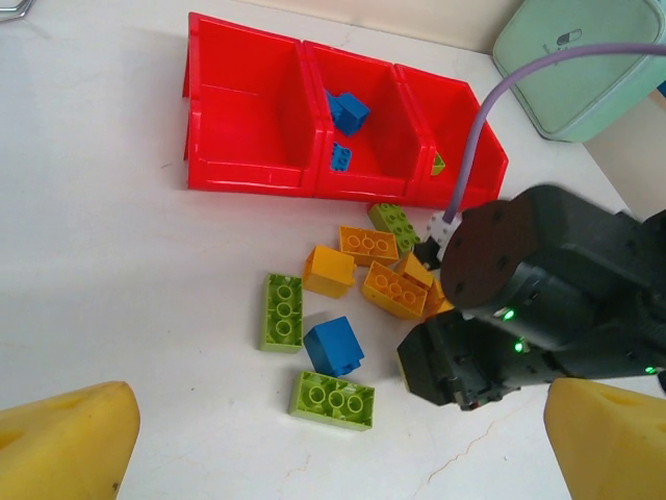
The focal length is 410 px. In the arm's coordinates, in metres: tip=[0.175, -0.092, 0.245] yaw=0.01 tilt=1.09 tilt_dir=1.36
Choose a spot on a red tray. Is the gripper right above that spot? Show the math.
Red tray: at (262, 132)
Going straight down, the gripper lands at: (204, 482)
Error right in the image ≈ 0.004 m
Error up in the image ≈ 0.345 m
Image right, in the arm's axes = (cos(yaw), sin(yaw)) = (cos(0.01), sin(0.01)) = (1.000, 0.010)
Image up, in the arm's axes = (-sin(yaw), cos(yaw)) = (-0.010, 1.000)
Move = error right * image right + error up * image up = 0.004 * (1.000, 0.010) + 0.345 * (-0.010, 1.000) = (0.001, 0.345) m
New position = tip + move = (0.175, -0.092) + (0.001, 0.345) = (0.176, 0.253) m
Distance to move = sqrt(0.001^2 + 0.345^2) = 0.345 m
Lined up (within 0.02 m)? 0.345 >= 0.02, so no
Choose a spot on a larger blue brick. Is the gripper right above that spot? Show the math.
Larger blue brick: at (331, 344)
Going straight down, the gripper lands at: (204, 482)
Error right in the image ≈ 0.079 m
Error up in the image ≈ 0.098 m
Image right, in the arm's axes = (cos(yaw), sin(yaw)) = (cos(0.01), sin(0.01)) = (1.000, 0.010)
Image up, in the arm's axes = (-sin(yaw), cos(yaw)) = (-0.010, 1.000)
Move = error right * image right + error up * image up = 0.079 * (1.000, 0.010) + 0.098 * (-0.010, 1.000) = (0.078, 0.099) m
New position = tip + move = (0.175, -0.092) + (0.078, 0.099) = (0.253, 0.007) m
Distance to move = sqrt(0.078^2 + 0.099^2) = 0.126 m
Lined up (within 0.02 m)? 0.126 >= 0.02, so no
